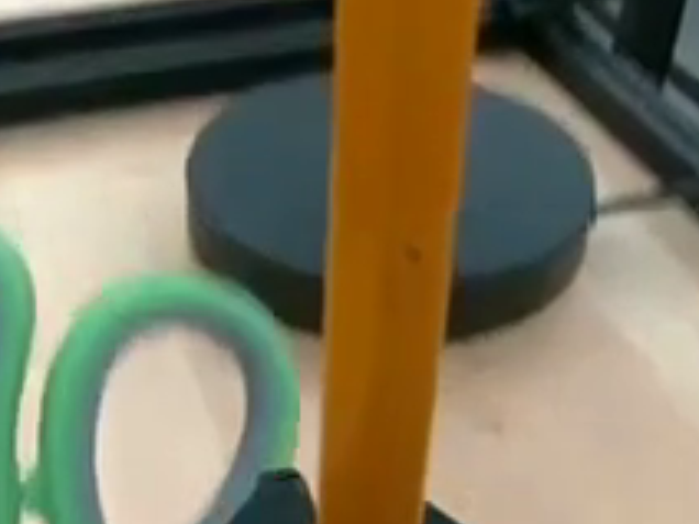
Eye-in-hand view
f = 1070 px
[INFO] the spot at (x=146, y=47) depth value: 51 cm.
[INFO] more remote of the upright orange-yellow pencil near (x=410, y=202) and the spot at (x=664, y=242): The spot at (x=664, y=242).
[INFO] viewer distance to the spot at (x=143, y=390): 35 cm.
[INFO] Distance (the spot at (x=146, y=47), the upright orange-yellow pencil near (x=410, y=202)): 46 cm.
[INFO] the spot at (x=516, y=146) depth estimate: 42 cm.
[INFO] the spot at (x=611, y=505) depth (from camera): 32 cm.
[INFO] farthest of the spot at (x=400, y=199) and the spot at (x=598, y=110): The spot at (x=598, y=110).
